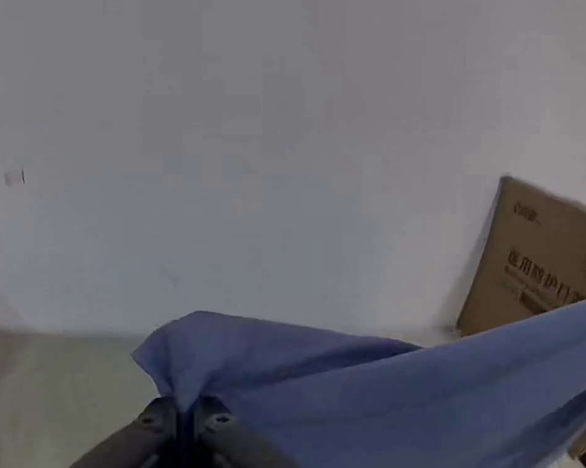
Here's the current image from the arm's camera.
### What's the distance from my viewpoint to pixel (25, 460)? A rough figure will do. Write numbers in words.
Three hundred sixty-nine millimetres

### What's the distance from my viewpoint to pixel (301, 65)? A rough figure will do. Write numbers in words.
Six hundred eighty-eight millimetres

### What's the distance from my viewpoint to pixel (294, 96)? A rough figure will do. Write numbers in words.
Seven hundred seven millimetres

### What's the distance from my viewpoint to pixel (390, 292)? A rough figure will do. Write numbers in words.
Nine hundred eighty-five millimetres

### What's the distance from my viewpoint to pixel (10, 17)? A rough figure will do. Write numbers in words.
Four hundred forty-six millimetres

### What's the distance from my viewpoint to pixel (150, 313)? A rough figure will do. Write numbers in words.
Seven hundred sixty-two millimetres

### Give me the depth of pixel (12, 295). A rough figure will do. Write numbers in words.
Six hundred twenty-five millimetres

### Calculate the distance from pixel (390, 292) to pixel (294, 96). A rough figure will do. Write numbers in words.
Five hundred eighty-six millimetres

